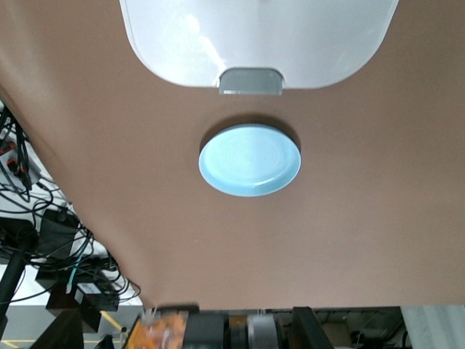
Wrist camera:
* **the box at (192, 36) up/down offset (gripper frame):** 17.6 centimetres up
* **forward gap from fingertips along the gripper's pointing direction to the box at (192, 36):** 18.6 centimetres
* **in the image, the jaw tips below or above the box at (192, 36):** below
